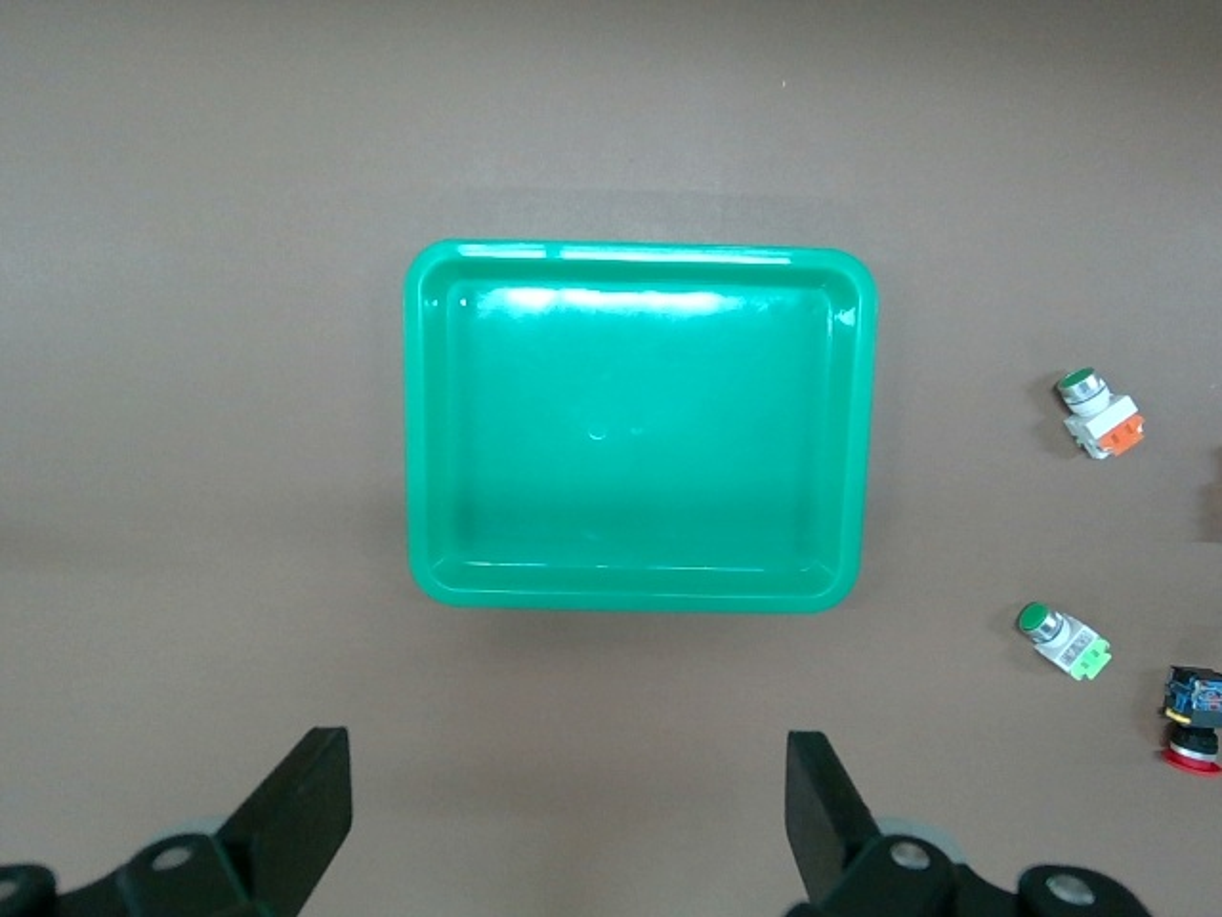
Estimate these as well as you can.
Which is more compact in actual size, the green-topped square button @ column 1062, row 640 or the green tray @ column 638, row 453?
The green-topped square button.
The red-capped orange-black button @ column 1192, row 698 is the destination. Which way should the green tray @ column 638, row 453 be pushed: left or right?
Right.
The green tray @ column 638, row 453: which way does the green-topped square button @ column 1062, row 640 have to move to get there, right or left?
Left.
